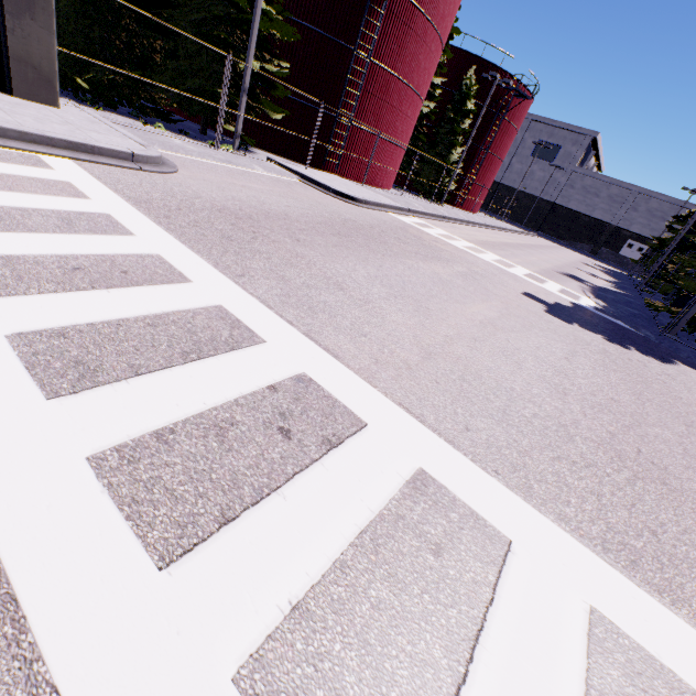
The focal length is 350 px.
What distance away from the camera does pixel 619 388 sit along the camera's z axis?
639cm

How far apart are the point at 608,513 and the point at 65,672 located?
4.00 m

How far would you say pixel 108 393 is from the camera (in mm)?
2512

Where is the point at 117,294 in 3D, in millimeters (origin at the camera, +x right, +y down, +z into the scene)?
(-2340, -542, 3574)

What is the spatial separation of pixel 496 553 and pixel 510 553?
5.1 inches

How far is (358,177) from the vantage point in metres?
23.1

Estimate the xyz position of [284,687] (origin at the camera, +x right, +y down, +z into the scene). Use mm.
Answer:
(-274, 1471, 1525)

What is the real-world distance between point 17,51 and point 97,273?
9.20 metres

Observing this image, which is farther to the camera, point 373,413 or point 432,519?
point 373,413

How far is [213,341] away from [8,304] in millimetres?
1620

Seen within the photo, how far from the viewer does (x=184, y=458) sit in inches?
89.9

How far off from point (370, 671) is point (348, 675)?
0.11 metres

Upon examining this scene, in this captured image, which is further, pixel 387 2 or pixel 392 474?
pixel 387 2

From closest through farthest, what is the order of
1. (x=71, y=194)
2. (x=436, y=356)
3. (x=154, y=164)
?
1. (x=436, y=356)
2. (x=71, y=194)
3. (x=154, y=164)

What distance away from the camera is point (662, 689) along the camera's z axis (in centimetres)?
206

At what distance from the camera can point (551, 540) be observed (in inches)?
109

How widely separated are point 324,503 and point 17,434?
187 cm

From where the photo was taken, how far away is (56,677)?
133cm

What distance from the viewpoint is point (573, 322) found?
984 cm

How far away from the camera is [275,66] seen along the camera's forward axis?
60.0 ft

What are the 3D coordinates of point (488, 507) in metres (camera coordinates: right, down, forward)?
(1.13, 1.28, 2.83)

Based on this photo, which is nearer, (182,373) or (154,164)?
(182,373)

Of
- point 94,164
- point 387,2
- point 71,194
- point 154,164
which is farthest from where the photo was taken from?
point 387,2
